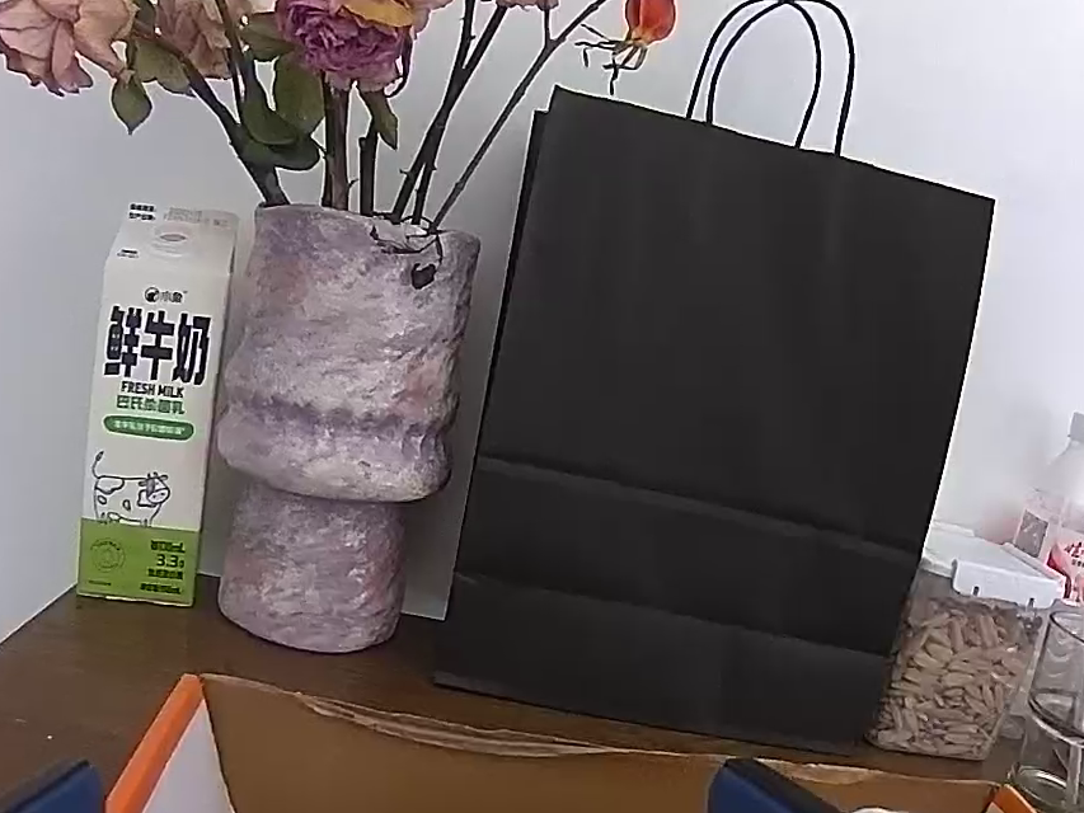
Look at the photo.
If this photo were rotated 90 degrees counterclockwise, would the black paper bag near (x=736, y=327) end up nearer the bottom or top?
=> top
Is the black paper bag near (x=736, y=327) farther from the left or right edge of the photo?
=> left
